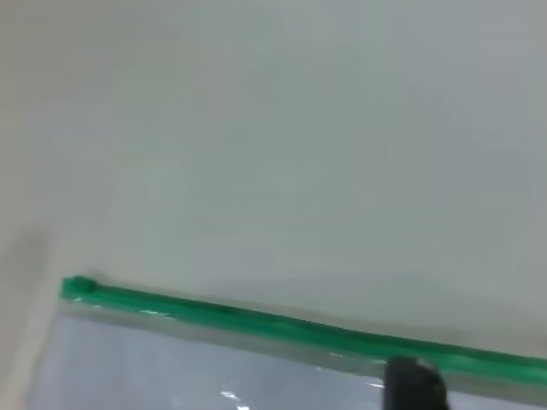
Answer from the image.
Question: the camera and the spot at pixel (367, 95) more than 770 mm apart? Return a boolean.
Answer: false

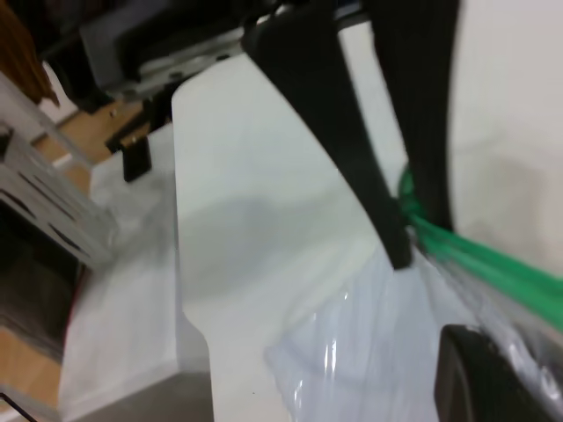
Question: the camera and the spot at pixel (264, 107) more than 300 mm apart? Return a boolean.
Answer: true

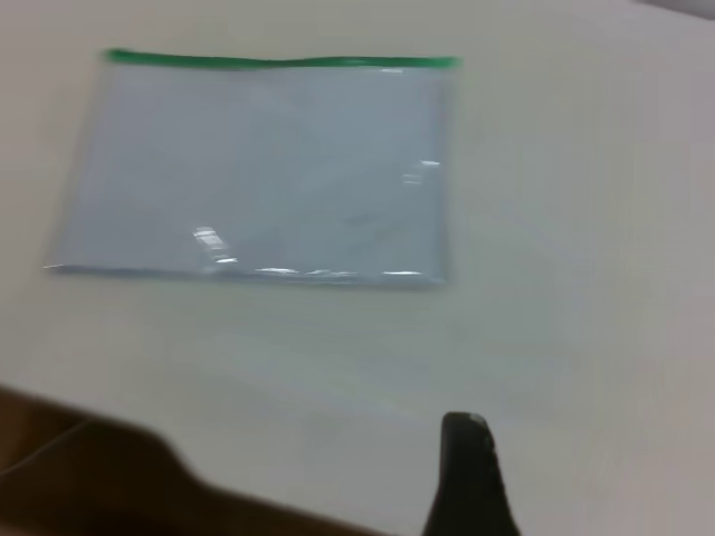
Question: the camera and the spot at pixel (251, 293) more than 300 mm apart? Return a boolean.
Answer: true

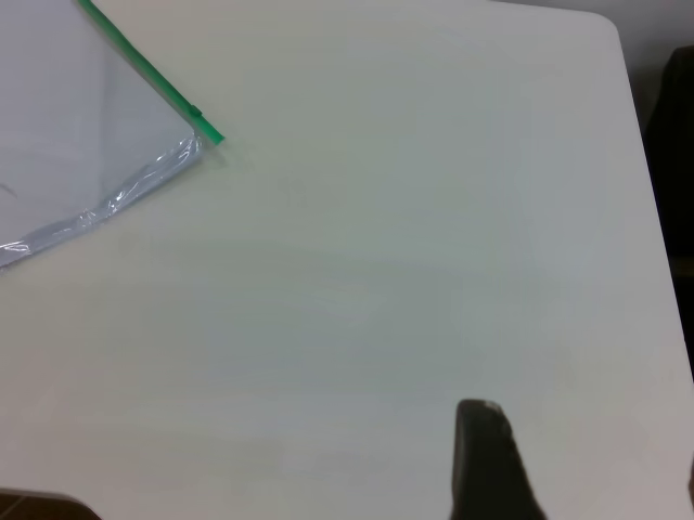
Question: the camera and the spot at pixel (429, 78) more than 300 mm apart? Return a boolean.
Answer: true

